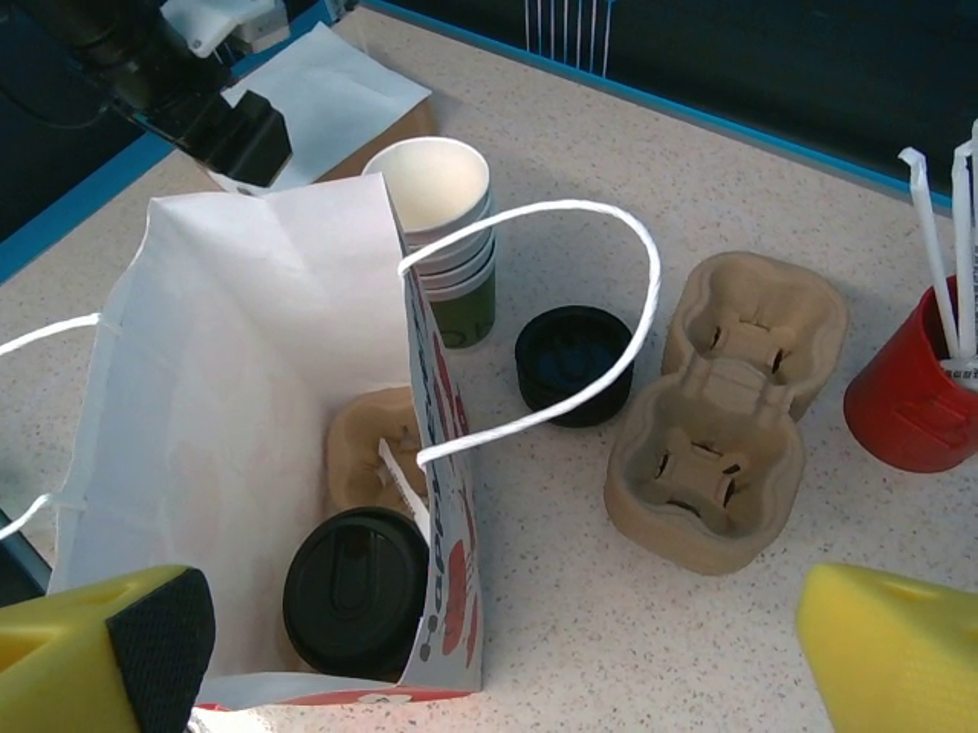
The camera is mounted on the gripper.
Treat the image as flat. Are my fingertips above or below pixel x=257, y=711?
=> Above
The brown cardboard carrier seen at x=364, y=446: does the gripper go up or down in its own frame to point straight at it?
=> Down
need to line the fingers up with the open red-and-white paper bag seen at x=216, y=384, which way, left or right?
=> Left
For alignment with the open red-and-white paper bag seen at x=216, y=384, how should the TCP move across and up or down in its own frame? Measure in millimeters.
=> Left: 149 mm, then down: 74 mm
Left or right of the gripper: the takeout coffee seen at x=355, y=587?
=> Left
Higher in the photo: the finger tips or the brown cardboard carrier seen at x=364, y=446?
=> The brown cardboard carrier seen at x=364, y=446
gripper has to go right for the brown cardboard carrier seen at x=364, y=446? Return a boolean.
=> False
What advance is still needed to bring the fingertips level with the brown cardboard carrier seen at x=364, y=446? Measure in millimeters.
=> 316 mm
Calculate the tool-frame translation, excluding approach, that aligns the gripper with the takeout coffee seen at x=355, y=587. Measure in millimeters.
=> Left: 74 mm, then down: 168 mm
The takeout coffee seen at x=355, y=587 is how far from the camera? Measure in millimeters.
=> 314 mm
